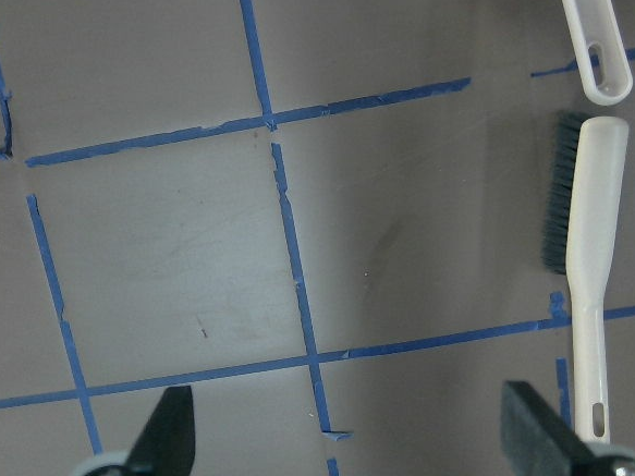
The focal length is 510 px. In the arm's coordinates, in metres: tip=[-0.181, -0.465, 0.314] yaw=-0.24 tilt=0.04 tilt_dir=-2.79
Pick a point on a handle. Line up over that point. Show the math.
Handle: at (593, 26)
Going straight down, the gripper lands at: (330, 231)
Gap right in the image ≈ 0.191 m
Gap up in the image ≈ 0.162 m
Image right, in the arm's axes = (cos(yaw), sin(yaw)) = (cos(-0.24), sin(-0.24)) = (0.971, -0.238)
Image up, in the arm's axes = (-sin(yaw), cos(yaw)) = (0.238, 0.971)
Move = gap right * image right + gap up * image up = 0.191 * (0.971, -0.238) + 0.162 * (0.238, 0.971) = (0.224, 0.112) m
Target = tip + move = (-0.181, -0.465) + (0.224, 0.112) = (0.043, -0.353) m
Distance to move = sqrt(0.224^2 + 0.112^2) = 0.250 m
Lined up already (within 0.02 m)? 0.250 >= 0.02, so no
